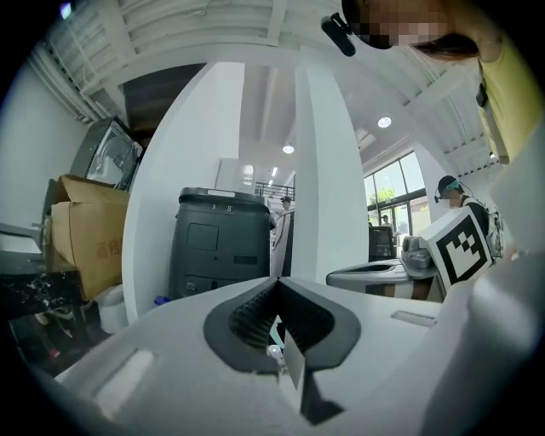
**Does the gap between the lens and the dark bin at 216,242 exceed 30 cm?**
Yep

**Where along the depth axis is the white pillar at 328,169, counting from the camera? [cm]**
39.7 cm

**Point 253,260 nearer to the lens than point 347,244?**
Nope

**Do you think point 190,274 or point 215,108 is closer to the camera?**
Point 190,274

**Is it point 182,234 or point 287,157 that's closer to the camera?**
Point 182,234

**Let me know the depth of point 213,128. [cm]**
116.7 cm

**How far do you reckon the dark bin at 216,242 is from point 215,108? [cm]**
139.9 cm

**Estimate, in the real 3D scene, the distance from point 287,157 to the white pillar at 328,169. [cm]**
595.4 cm

